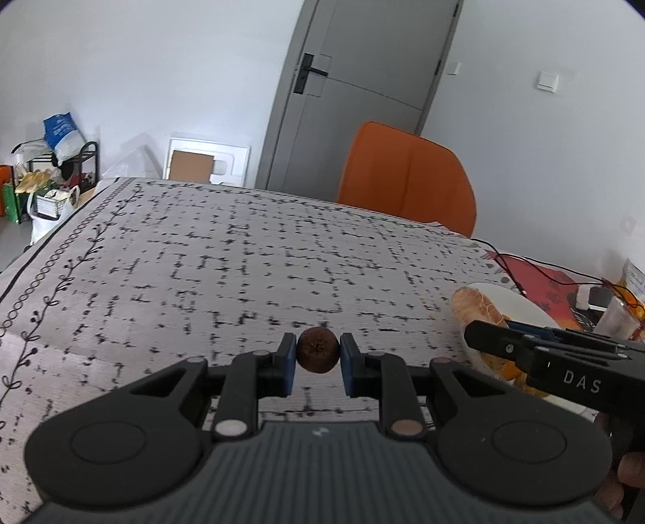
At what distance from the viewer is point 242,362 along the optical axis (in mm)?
92

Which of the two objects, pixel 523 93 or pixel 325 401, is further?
pixel 523 93

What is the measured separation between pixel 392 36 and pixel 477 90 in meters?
0.574

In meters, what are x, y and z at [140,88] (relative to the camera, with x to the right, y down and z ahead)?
(-0.987, -0.990, 1.200)

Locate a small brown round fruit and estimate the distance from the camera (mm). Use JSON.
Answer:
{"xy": [317, 350], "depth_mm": 133}

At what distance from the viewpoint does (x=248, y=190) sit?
0.471 m

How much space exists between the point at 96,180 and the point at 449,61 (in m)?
2.236

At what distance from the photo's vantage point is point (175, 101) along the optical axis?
1300 mm

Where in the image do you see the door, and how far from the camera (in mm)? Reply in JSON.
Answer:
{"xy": [363, 81], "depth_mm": 1415}

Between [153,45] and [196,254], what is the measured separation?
1610 mm

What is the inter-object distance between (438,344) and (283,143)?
1.529 metres

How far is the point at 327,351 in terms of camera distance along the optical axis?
13.3 centimetres

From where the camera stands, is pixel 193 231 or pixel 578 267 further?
pixel 578 267

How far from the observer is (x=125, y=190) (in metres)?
0.367

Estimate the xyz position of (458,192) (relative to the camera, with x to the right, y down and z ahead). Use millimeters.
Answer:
(425, -236, 828)

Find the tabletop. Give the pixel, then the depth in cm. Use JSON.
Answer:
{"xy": [242, 262], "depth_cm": 30.1}

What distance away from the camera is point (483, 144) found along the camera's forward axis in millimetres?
1148

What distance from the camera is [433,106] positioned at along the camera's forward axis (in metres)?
1.513

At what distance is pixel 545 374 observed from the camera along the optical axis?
108 millimetres

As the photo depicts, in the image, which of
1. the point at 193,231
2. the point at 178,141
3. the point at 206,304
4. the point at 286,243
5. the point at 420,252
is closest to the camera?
the point at 206,304
